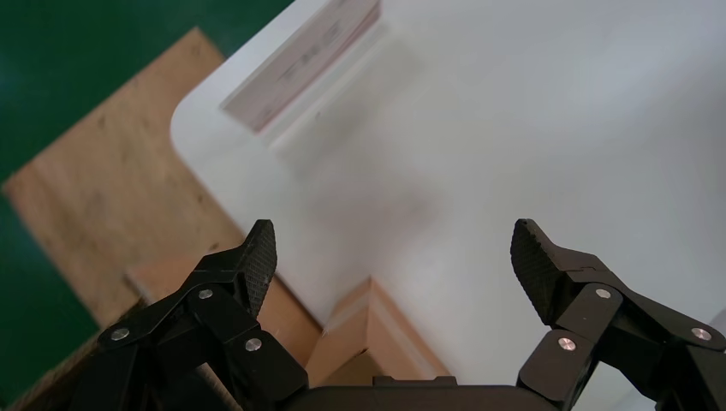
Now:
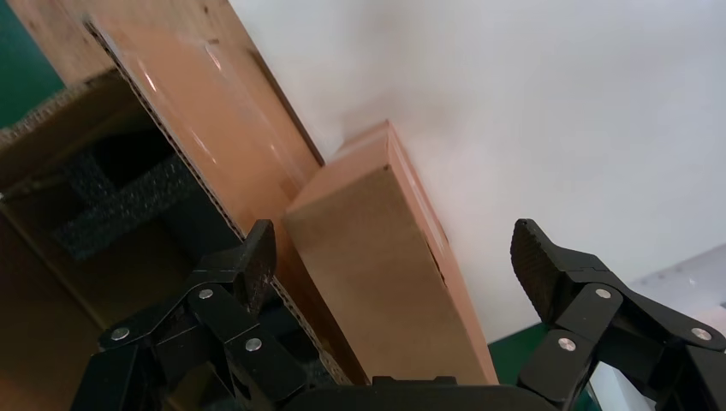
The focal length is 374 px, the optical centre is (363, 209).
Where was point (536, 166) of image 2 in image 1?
[499, 281]
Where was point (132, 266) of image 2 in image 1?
out of view
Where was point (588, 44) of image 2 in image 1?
[506, 177]
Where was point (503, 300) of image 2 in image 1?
out of view
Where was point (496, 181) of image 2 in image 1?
[469, 302]
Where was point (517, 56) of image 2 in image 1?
[453, 197]
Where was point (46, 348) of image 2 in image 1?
out of view
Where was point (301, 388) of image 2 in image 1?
on the gripper
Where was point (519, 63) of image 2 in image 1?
[456, 201]
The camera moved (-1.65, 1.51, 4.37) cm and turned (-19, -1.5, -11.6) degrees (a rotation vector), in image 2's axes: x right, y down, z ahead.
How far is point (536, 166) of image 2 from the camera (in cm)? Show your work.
Match in image 1: (499, 281)
Lens distortion: small
Without the rotation = (499, 281) rotated by (19, 1.5, 11.6) degrees = (503, 183)
Parallax in x = 503 - 536 = -33 px
Pixels from centre = 503 - 363 = 140 px
Depth = (focal length * move right - pixels from centre * move ahead) / parallax = (374 * (-1.65) - 140 * 4.37) / (-33) = (-617.1 - 611.8) / (-33) = -1228.9 / (-33) = 37.2 cm
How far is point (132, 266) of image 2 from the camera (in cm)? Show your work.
Match in image 1: out of view, so can't triangulate
Depth by eye ~ 45.8 cm
